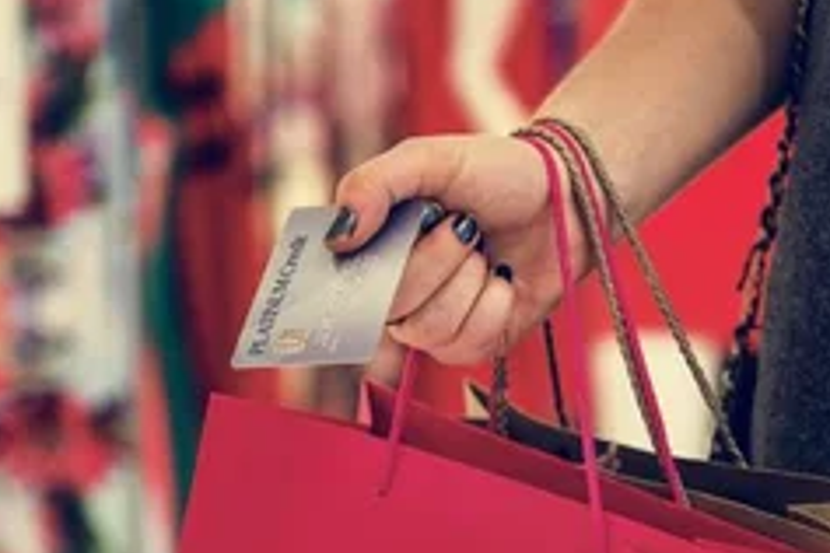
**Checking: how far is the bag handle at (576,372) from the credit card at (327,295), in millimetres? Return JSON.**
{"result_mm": 108}

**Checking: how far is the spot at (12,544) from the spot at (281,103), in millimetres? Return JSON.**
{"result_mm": 575}

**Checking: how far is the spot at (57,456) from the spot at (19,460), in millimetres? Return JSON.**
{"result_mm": 30}

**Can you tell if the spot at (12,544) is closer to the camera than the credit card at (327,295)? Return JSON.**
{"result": false}

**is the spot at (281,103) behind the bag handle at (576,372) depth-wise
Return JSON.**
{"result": true}

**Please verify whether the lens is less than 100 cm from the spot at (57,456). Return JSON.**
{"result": false}

